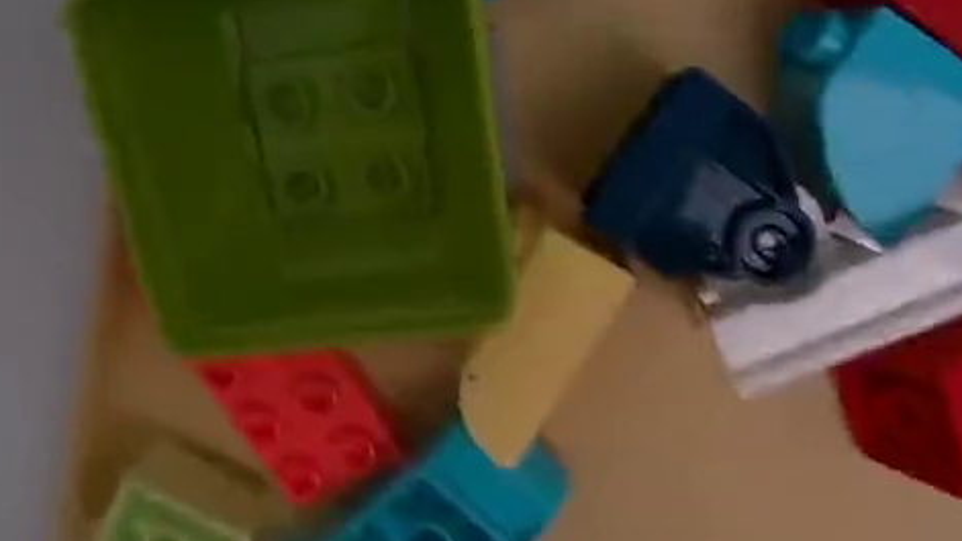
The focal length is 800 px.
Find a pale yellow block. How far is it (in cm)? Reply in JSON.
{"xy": [519, 372], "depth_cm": 15.7}
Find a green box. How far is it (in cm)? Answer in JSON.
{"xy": [293, 103], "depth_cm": 13.5}
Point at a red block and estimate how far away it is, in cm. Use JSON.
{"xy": [305, 409], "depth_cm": 18.4}
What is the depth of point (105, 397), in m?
0.197
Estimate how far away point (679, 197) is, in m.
0.142
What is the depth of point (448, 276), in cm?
14.3
